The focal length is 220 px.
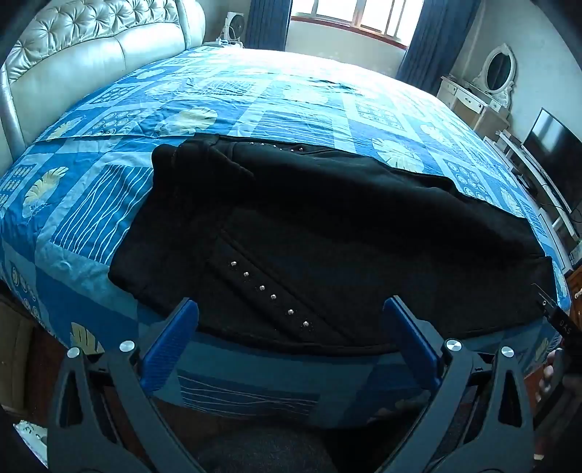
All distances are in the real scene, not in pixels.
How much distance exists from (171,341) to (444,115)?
1.482 meters

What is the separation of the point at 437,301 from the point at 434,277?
0.029m

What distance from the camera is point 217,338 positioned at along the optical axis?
15.6cm

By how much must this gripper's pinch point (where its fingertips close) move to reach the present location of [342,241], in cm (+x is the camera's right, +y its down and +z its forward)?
(5.3, -2.9, 9.0)

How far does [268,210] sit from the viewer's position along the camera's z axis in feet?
0.765

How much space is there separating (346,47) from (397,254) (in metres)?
3.156

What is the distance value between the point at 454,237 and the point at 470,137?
97.4 centimetres

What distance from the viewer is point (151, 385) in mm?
55

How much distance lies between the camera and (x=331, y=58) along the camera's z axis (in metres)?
2.243

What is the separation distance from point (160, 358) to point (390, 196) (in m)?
0.240

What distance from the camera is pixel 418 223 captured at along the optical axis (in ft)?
0.753

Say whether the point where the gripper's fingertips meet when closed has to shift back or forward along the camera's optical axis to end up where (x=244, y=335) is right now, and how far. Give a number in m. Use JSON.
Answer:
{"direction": "forward", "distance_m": 0.026}

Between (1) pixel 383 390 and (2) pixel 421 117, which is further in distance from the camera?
(2) pixel 421 117

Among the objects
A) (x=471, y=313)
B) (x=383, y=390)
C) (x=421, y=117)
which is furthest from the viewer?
(x=421, y=117)

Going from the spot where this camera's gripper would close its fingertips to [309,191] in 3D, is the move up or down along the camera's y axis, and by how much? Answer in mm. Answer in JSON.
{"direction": "up", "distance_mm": 80}

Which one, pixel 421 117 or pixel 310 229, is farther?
pixel 421 117

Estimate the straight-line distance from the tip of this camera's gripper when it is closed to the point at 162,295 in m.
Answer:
0.114

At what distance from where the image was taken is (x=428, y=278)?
0.205 metres

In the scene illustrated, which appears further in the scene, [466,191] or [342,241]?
[466,191]

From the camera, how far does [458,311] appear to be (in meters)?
0.178

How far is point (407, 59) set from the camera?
6.339 feet

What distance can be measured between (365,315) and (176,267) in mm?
170

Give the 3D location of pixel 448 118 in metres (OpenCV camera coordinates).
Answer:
(0.903, -0.670, 0.913)

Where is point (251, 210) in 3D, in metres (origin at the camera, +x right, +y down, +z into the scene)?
(-0.041, -0.026, 0.230)

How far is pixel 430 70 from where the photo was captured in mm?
1907

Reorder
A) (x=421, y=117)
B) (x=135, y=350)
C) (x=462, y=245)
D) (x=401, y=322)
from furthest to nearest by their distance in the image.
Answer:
1. (x=421, y=117)
2. (x=462, y=245)
3. (x=401, y=322)
4. (x=135, y=350)

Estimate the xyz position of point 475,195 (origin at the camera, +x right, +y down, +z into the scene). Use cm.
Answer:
(41.2, -8.9, 36.6)
